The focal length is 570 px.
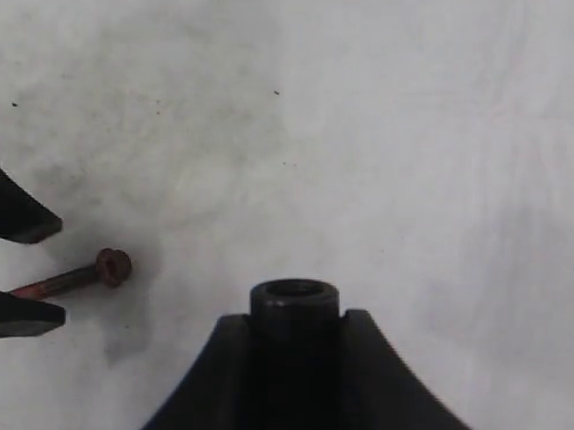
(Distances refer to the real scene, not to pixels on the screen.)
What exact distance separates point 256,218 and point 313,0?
0.458 feet

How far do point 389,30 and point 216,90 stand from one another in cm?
10.6

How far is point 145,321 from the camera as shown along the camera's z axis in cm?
29.8

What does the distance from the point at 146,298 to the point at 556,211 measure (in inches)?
8.25

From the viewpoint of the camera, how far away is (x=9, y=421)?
29.7 cm

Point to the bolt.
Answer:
(79,276)

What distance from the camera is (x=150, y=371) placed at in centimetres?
29.0

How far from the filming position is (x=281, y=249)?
296 millimetres

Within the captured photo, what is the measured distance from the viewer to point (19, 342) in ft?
1.012

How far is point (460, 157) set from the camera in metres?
0.292

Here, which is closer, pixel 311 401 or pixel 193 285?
pixel 311 401

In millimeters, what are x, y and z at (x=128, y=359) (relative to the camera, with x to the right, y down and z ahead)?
(-80, 73, 294)

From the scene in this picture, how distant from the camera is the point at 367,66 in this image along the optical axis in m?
0.318

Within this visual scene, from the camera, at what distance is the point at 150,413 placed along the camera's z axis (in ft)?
0.933

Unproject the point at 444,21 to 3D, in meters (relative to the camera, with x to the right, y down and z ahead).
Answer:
(0.089, -0.110, 0.318)

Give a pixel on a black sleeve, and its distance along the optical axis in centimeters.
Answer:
[295,388], 10.6 centimeters

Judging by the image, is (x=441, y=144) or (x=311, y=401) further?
(x=441, y=144)
